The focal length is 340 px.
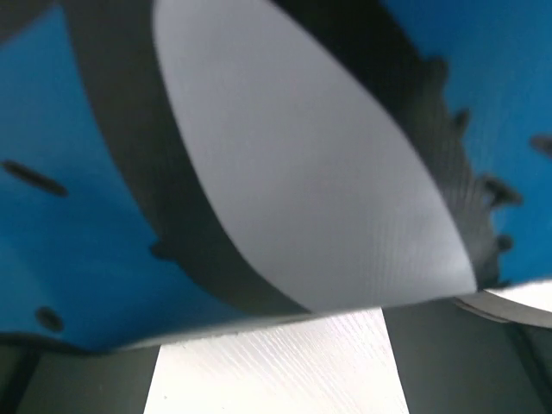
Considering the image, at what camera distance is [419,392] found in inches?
4.06

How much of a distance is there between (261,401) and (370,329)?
0.09 metres

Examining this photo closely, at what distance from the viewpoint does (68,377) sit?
0.237 ft

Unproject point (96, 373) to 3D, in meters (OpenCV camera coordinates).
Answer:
(-0.045, 0.040, 0.083)

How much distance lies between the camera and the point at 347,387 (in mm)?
203

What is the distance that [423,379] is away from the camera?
10.1 cm

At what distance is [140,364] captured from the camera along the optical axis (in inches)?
4.28

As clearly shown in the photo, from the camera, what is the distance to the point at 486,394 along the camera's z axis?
0.237 ft

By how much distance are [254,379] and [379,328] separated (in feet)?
0.26

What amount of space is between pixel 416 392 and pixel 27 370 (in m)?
0.10

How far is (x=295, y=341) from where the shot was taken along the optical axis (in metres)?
0.18

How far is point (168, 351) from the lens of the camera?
18.4 cm

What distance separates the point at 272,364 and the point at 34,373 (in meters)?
0.15

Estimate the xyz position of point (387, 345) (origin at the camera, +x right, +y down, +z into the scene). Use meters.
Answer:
(0.061, 0.074, 0.186)

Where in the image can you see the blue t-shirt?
(78, 242)
